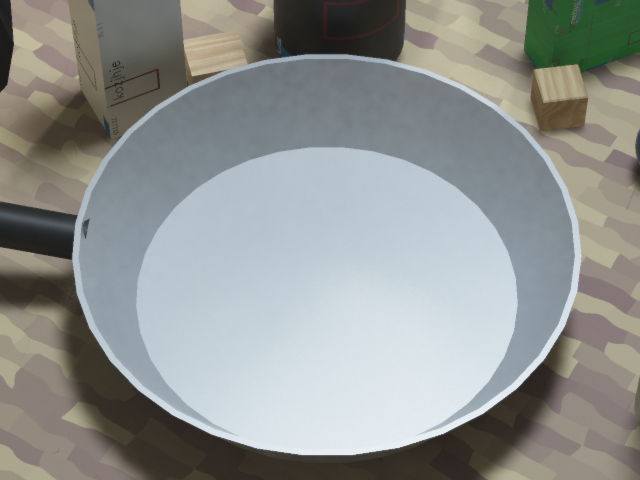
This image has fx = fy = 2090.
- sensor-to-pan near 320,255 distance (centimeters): 103.2
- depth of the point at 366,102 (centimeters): 106.5
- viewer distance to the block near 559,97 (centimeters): 107.0
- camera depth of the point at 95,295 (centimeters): 97.8
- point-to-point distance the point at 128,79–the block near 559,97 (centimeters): 22.0
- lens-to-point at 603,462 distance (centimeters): 96.3
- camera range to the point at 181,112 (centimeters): 104.5
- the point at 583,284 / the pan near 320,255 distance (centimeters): 13.0
